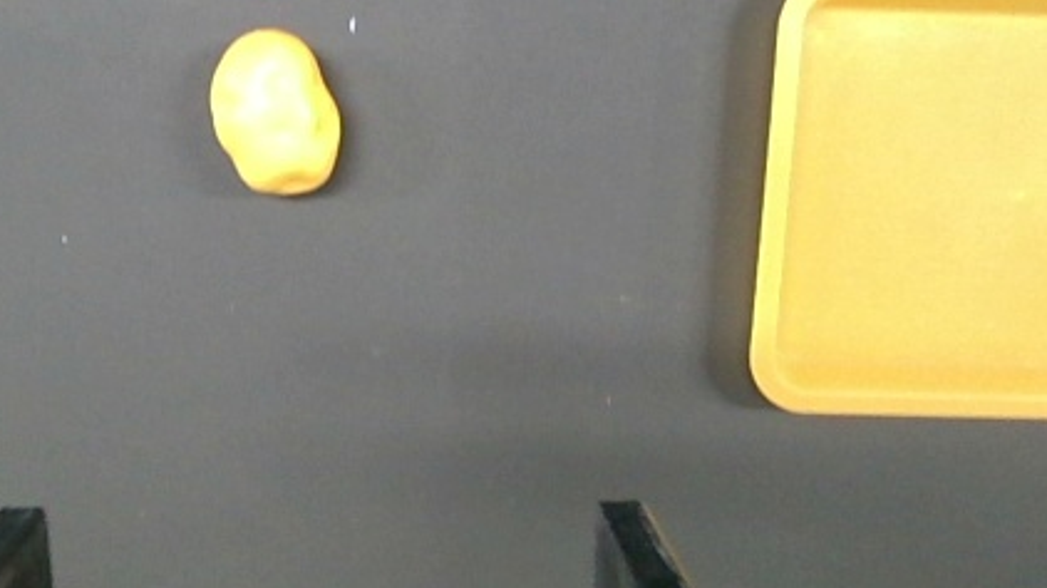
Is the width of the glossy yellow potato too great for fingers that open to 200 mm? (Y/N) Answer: N.
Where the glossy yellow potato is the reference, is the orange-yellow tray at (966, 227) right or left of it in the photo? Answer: right
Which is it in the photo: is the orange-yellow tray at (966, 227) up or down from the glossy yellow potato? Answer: down
